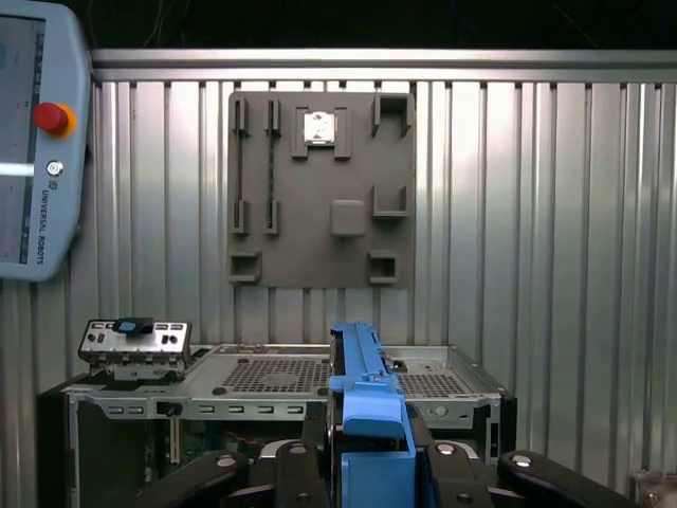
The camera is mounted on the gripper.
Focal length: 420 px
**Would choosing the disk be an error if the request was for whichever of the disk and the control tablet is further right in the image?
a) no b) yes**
a

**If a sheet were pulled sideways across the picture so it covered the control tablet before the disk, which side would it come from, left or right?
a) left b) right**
a

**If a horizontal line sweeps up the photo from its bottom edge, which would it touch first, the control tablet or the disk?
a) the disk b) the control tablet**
a

